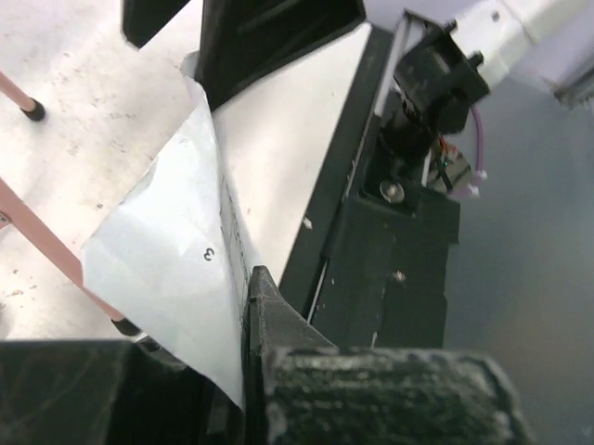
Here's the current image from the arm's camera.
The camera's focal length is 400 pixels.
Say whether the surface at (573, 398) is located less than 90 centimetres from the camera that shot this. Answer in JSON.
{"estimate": true}
